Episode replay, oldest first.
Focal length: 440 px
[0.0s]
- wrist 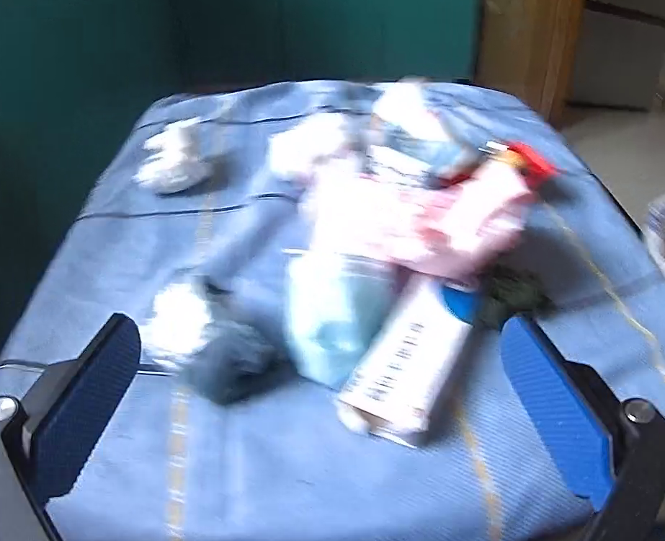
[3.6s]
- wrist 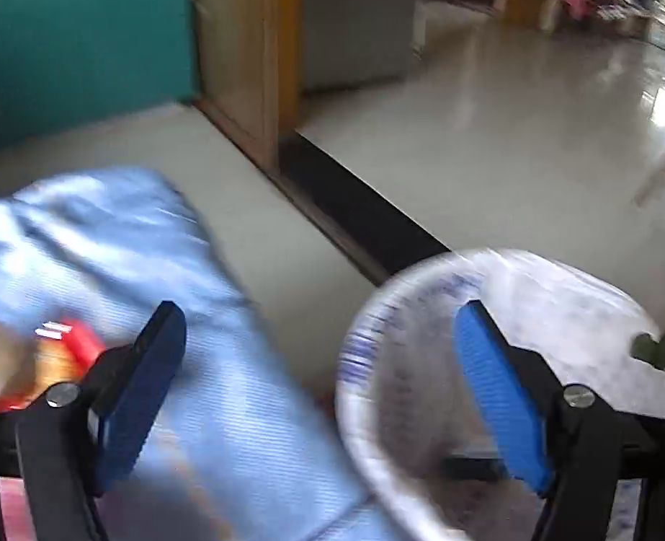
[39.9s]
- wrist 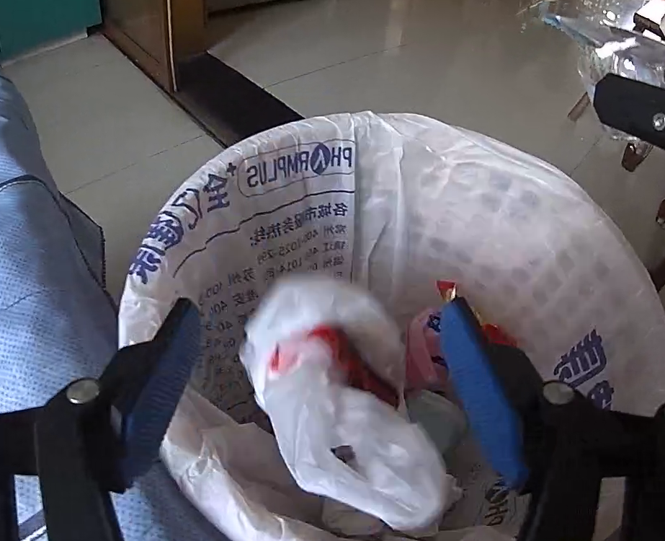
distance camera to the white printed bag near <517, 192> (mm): 283
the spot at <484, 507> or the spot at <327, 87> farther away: spot at <327, 87>
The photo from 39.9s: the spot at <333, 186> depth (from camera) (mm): 297
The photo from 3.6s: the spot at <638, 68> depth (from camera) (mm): 2953
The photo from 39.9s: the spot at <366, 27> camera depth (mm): 1596
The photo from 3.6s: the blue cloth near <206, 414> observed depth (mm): 248
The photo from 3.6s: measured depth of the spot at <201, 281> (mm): 324
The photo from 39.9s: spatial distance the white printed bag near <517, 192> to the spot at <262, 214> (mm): 172
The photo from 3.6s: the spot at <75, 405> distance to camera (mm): 72
